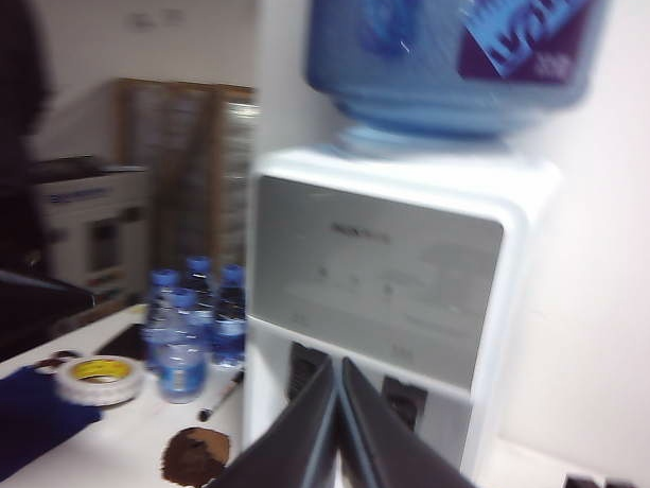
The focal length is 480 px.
Where along the depth axis is the spot at x=154, y=375, counting from the camera? Roughly is fine. Write numbers in words.
Twenty-nine inches.
Where along the depth axis is the spot at x=267, y=77, counting from the camera? Roughly is fine. Write numbers in words.
Twenty-three inches.
Where along the depth axis is the spot at x=78, y=243, counting from the camera? Roughly is fine. Write numbers in words.
Seventy-one inches.
